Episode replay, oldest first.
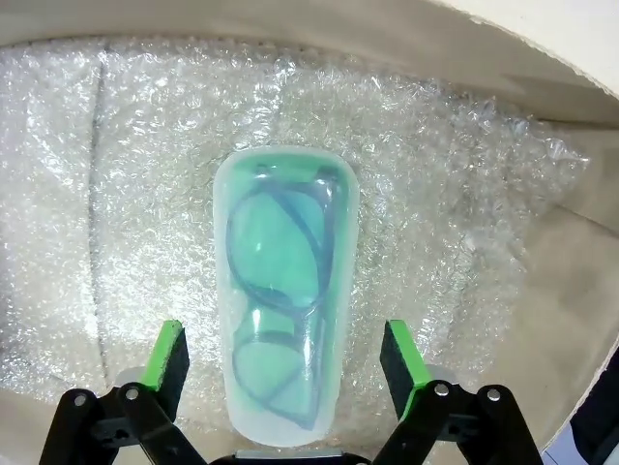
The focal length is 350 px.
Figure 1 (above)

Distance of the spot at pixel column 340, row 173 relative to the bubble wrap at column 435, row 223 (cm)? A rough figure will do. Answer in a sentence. I'd say 6 cm.
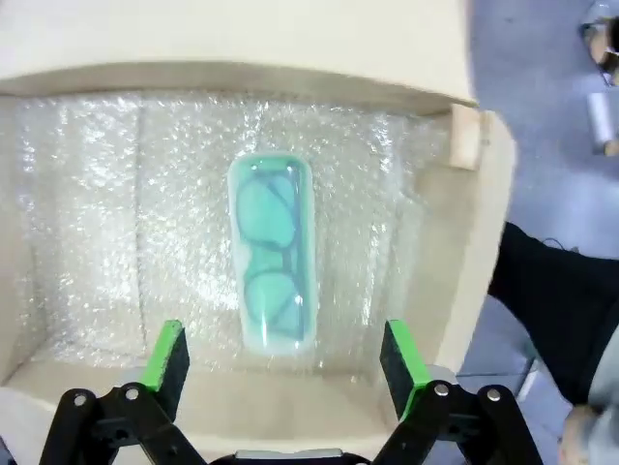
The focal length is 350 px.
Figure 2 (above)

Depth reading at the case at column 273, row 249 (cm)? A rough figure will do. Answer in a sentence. I'd estimate 26 cm.
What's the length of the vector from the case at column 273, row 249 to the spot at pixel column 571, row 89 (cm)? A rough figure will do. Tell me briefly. Close to 161 cm.
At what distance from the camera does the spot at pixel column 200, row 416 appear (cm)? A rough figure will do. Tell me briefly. Roughly 25 cm from the viewpoint.
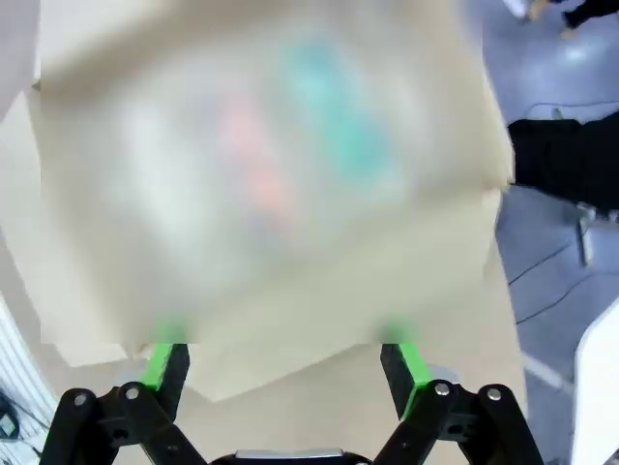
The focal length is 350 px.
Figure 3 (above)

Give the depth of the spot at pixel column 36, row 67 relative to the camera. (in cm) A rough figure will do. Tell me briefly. Roughly 21 cm from the viewpoint.
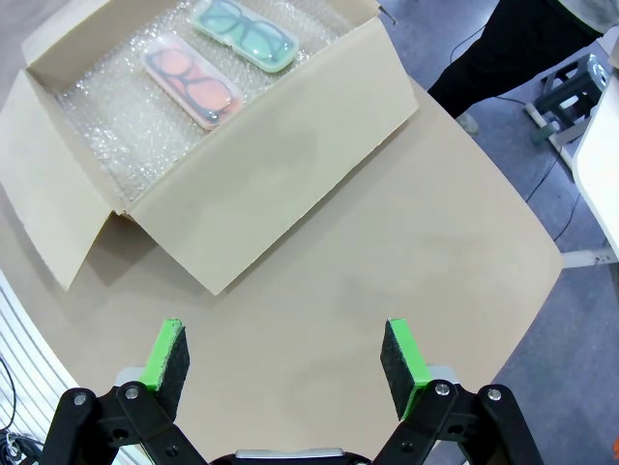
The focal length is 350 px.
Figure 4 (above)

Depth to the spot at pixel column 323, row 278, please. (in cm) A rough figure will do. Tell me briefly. About 40 cm.
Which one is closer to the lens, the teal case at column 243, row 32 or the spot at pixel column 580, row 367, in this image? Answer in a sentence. That's the teal case at column 243, row 32.
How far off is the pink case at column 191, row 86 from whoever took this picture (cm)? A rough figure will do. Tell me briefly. Roughly 40 cm from the viewpoint.
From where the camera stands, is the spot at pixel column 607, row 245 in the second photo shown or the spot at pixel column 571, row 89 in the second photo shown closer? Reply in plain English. The spot at pixel column 571, row 89 in the second photo shown, by the look of it.
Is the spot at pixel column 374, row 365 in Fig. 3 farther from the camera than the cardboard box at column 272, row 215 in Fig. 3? yes
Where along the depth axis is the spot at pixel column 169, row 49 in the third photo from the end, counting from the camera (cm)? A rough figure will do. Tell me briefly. About 15 cm from the camera.
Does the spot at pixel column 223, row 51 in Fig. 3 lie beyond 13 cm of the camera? yes
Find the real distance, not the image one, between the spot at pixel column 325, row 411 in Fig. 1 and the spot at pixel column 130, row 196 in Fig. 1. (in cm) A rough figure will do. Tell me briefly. Around 15 cm.
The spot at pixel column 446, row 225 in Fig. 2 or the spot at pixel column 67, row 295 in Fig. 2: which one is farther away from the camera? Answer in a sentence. The spot at pixel column 67, row 295 in Fig. 2 lies farther out.
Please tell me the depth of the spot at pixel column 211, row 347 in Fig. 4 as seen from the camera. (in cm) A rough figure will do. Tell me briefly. Around 37 cm.
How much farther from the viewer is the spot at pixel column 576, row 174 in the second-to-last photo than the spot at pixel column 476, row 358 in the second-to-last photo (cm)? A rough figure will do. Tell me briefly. About 21 cm.
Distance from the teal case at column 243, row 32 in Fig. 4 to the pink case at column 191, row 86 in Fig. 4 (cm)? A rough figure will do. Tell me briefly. Around 10 cm, point to point.
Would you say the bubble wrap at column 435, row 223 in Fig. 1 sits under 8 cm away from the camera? no
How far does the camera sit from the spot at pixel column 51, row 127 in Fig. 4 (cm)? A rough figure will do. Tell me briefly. Somewhere near 27 cm.
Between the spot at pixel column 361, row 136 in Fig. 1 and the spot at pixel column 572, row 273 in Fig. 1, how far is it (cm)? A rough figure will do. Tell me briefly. Best guess: 11 cm.
